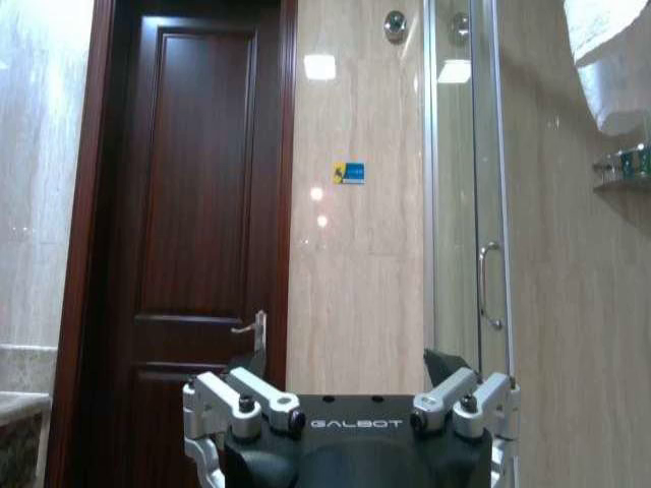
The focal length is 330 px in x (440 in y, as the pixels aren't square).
(1) What's the depth to point (547, 282) (feet)? Return JSON.
Solution: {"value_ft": 4.0}
(2) What depth does the camera see point (448, 131) at (feet)? Return JSON.
Solution: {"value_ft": 4.0}
(3) Depth estimate for point (166, 108), please. Give it in feet. Return JSON.
Solution: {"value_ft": 4.4}
(4) Roughly how far is point (279, 148) from point (166, 108) in the actual scene (feet)? Return JSON.
Solution: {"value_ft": 1.7}
(5) Depth of point (525, 119) from the viewer (feet)? Return JSON.
Solution: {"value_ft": 4.3}
(6) i need the depth for point (272, 215)
Give it in feet. Return JSON.
Solution: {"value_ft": 4.2}
(7) Estimate depth: point (279, 148). Give it in feet. Return JSON.
Solution: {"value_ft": 4.0}
(8) Could you tell me how far apart point (272, 215) and point (448, 131) really are (feet)? Return JSON.
Solution: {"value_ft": 2.3}
